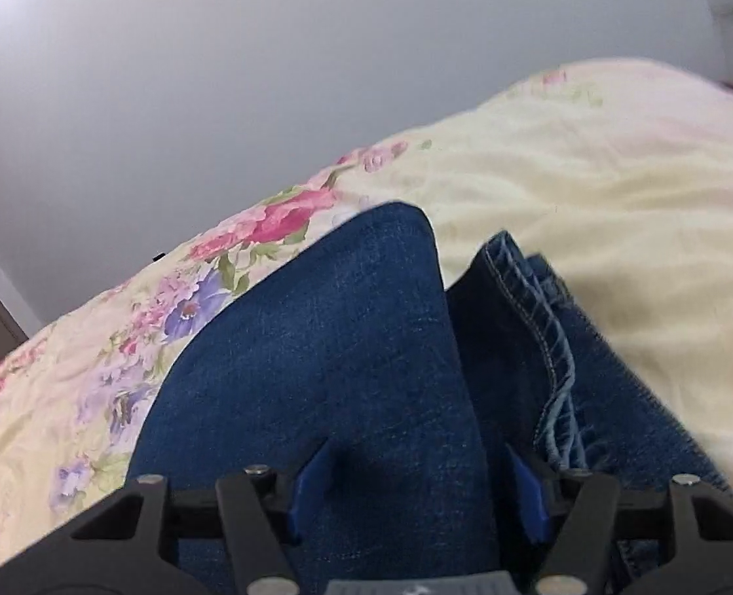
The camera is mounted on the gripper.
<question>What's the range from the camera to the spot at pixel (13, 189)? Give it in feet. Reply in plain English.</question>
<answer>Approximately 7.1 feet.</answer>
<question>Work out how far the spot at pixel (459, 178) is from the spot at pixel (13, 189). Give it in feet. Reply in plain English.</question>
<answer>The distance is about 9.0 feet.</answer>
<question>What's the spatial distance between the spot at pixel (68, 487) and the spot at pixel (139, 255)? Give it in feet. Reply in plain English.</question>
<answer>Just about 6.8 feet.</answer>
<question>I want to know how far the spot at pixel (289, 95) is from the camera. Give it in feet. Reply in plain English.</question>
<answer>Depth: 5.4 feet.</answer>
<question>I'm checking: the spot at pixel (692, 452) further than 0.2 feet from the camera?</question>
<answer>Yes</answer>
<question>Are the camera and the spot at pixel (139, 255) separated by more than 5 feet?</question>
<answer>Yes</answer>
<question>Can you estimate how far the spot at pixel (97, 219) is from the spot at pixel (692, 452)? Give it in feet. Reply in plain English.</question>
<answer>roughly 8.3 feet</answer>
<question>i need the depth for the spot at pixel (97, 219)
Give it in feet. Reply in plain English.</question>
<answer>It's 7.0 feet away.</answer>
